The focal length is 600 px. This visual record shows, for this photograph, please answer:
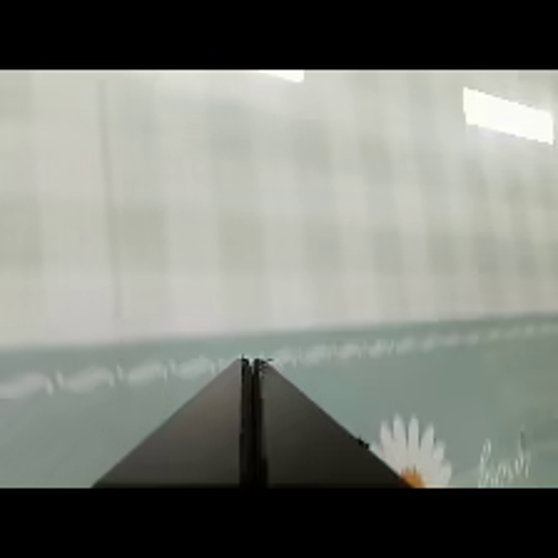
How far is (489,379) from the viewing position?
1.795ft

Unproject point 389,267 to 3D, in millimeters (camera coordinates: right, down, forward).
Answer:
(105, -17, 487)

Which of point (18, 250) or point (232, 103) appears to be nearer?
point (18, 250)

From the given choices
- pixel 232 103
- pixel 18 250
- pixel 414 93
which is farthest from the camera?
pixel 414 93

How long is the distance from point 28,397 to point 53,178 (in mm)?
117

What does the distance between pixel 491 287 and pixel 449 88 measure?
20.0 cm

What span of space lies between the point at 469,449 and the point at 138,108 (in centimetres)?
38.3

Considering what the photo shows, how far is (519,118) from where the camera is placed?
66.8 centimetres

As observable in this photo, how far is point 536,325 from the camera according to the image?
2.023 ft

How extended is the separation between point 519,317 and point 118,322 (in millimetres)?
428

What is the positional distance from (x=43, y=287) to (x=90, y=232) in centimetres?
4.1

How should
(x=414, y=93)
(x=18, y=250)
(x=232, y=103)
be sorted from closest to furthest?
1. (x=18, y=250)
2. (x=232, y=103)
3. (x=414, y=93)

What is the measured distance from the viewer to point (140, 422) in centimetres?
33.4

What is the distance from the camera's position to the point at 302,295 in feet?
1.390

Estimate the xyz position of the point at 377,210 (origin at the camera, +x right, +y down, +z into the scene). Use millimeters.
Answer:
(96, -64, 488)

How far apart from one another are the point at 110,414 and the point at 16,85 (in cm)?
18.2

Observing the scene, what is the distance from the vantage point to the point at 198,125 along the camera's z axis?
388 mm

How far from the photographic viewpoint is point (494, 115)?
634mm

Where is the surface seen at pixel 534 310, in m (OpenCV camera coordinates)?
(0.283, 0.022, 0.618)

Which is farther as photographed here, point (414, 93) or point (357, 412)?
point (414, 93)

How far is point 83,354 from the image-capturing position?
0.320 metres

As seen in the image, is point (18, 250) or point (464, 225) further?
point (464, 225)

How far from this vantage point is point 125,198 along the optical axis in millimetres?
349
